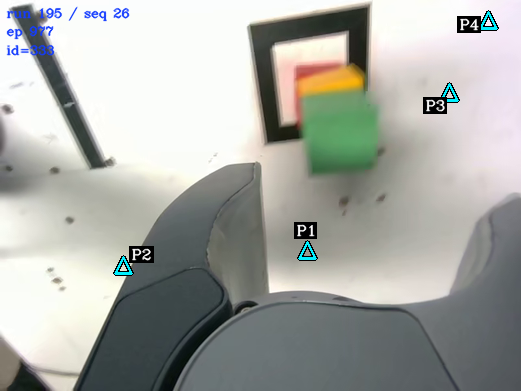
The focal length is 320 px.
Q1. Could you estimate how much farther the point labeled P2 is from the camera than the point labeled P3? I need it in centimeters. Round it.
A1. 13

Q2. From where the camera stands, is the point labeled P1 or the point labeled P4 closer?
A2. point labeled P4

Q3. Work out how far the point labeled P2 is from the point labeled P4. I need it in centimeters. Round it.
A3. 45

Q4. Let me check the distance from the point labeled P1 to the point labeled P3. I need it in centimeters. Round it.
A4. 22

